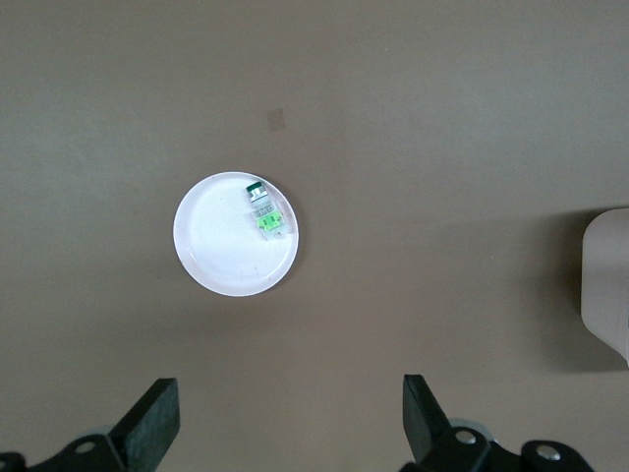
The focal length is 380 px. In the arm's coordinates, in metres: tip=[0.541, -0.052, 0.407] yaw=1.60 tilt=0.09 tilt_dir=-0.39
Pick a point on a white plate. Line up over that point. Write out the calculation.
White plate: at (221, 246)
Where the gripper would land: (320, 235)
Offset right in the image ~ -0.150 m
Offset up in the image ~ -0.014 m
Image right, in the arm's axes = (cos(yaw), sin(yaw)) = (cos(1.60), sin(1.60)) = (-0.029, 1.000)
Image up, in the arm's axes = (-sin(yaw), cos(yaw)) = (-1.000, -0.029)
Move = offset right * image right + offset up * image up = -0.150 * (-0.029, 1.000) + (-0.014) * (-1.000, -0.029) = (0.018, -0.150) m
Target = tip + move = (0.541, -0.052) + (0.018, -0.150) = (0.559, -0.202) m
Length of the move = sqrt(0.018**2 + (-0.150)**2) = 0.151 m
Lined up before moving (within 0.02 m)? 0.151 >= 0.02, so no
